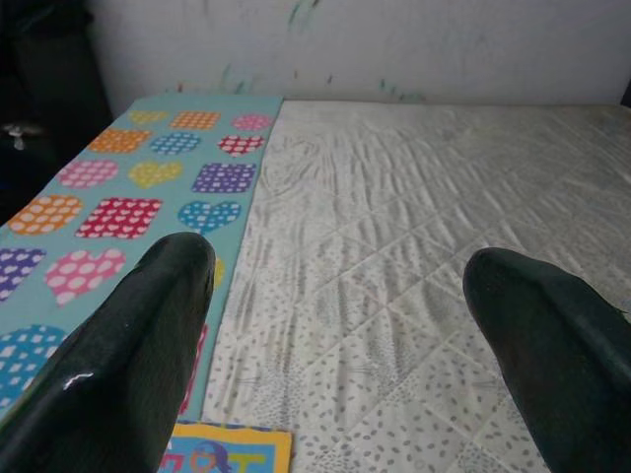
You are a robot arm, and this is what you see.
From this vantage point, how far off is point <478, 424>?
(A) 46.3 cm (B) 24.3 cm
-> A
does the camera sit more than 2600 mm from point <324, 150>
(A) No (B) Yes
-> A
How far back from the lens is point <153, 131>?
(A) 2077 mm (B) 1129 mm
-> B
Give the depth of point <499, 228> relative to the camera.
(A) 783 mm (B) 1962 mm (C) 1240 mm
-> A
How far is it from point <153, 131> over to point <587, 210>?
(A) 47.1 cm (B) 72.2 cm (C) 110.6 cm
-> C
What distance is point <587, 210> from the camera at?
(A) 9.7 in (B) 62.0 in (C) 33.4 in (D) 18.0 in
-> C
